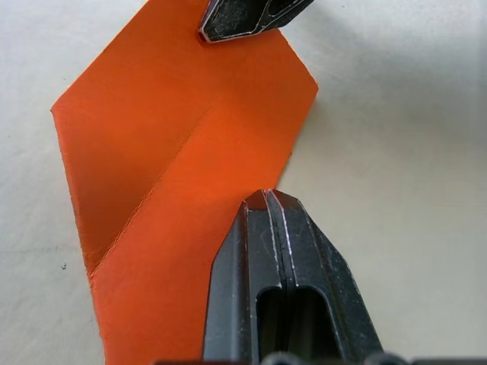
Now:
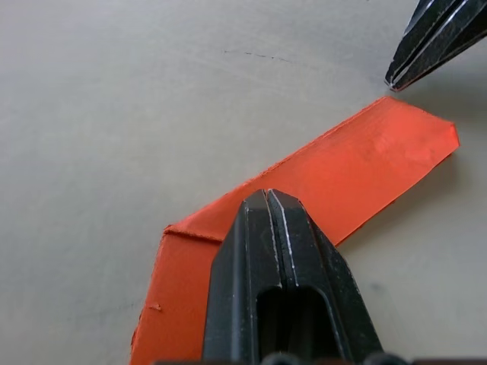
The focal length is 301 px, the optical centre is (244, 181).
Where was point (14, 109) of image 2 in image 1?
out of view
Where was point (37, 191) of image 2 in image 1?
out of view
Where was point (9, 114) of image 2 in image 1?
out of view
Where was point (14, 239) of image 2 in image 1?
out of view
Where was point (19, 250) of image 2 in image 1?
out of view
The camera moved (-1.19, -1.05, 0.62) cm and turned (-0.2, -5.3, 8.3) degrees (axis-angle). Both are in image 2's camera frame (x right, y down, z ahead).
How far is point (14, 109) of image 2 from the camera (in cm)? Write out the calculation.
Match in image 1: out of view, so can't triangulate
Estimated depth ~ 12.0 cm
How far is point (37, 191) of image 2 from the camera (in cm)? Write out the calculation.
Match in image 1: out of view, so can't triangulate
Estimated depth ~ 10.2 cm
